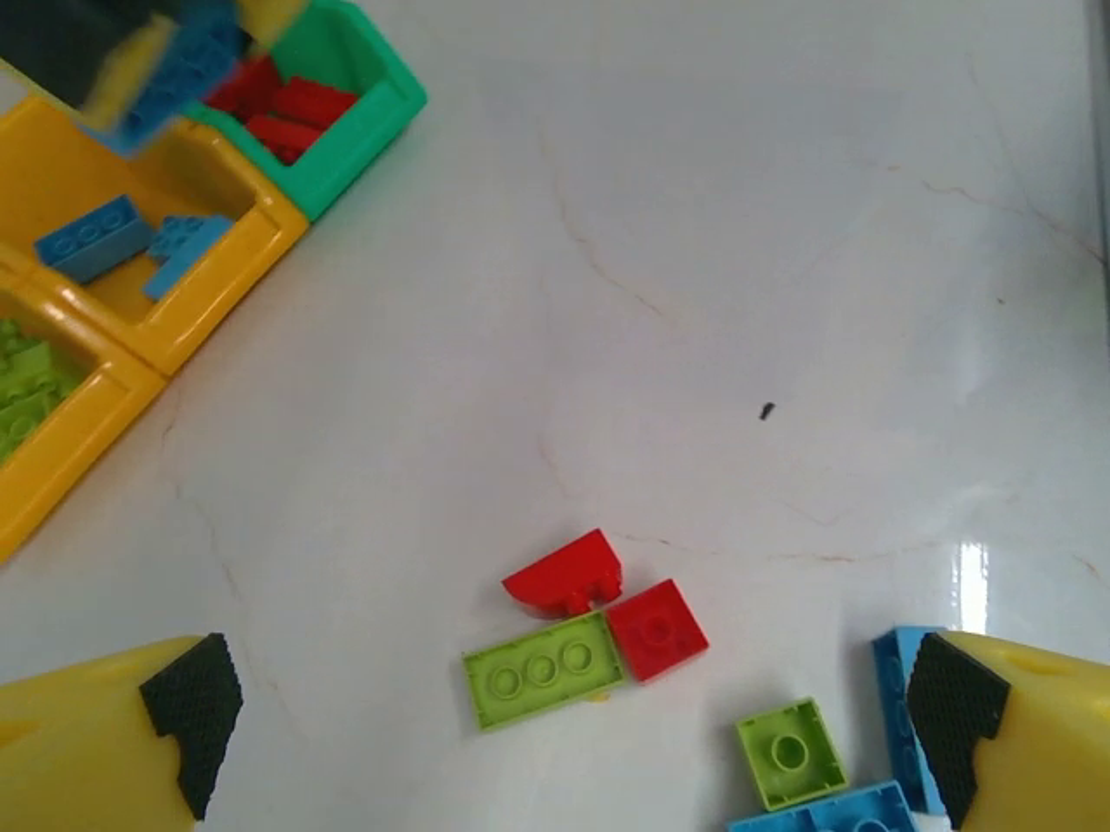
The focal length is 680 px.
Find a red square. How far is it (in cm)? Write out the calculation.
Pixel: (652, 624)
Edge pixels: (638, 595), (674, 667)
Span in the image = √((674 − 638)² + (667 − 595)²) = 80 px
Real span ≈ 3.1 cm
Distance = focal length × real span / span in the image = 680 × 3.1 / 80 = 26.4 cm
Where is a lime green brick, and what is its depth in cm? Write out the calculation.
Pixel: (564, 663)
Edge pixels: (472, 694), (614, 645)
Span in the image = √((614 − 472)² + (694 − 645)²) = 150 px
Real span ≈ 6.4 cm
Distance = focal length × real span / span in the image = 680 × 6.4 / 150 = 29.0 cm
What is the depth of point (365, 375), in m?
0.38
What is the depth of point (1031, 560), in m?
0.29
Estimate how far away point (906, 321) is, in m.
0.36
